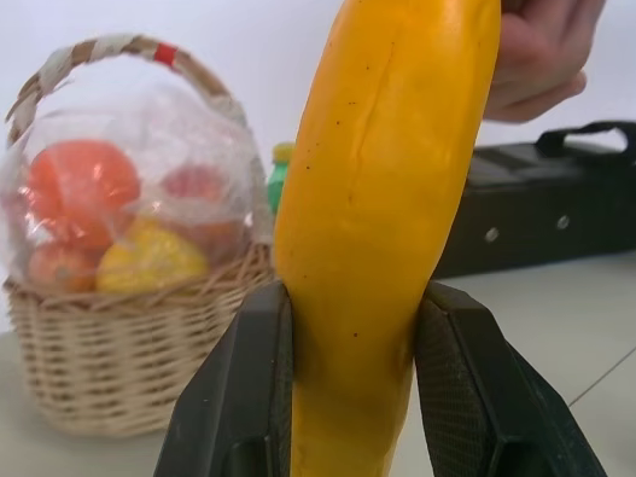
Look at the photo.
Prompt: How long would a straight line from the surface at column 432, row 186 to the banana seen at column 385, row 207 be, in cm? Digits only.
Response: 0.9

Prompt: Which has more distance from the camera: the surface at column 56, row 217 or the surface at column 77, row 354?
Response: surface at column 56, row 217

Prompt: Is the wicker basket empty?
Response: No, it has red and yellow fruit-like items in it.

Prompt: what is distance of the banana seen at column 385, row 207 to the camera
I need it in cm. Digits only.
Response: 8.1

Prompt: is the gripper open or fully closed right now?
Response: Partly open, jaws around a yellow object

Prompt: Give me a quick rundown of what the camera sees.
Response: A long yellow-orange object, likely a toy banana, is upright between two dark gripper jaws, with a person's hand near its top. Behind it on the left is a wicker basket holding red and yellow fruit-like items in clear plastic. A black case-like object with a handle sits on the pale surface at the right.

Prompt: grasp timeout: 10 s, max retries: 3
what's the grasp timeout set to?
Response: 10 s

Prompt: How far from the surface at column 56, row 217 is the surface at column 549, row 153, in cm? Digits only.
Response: 59.1

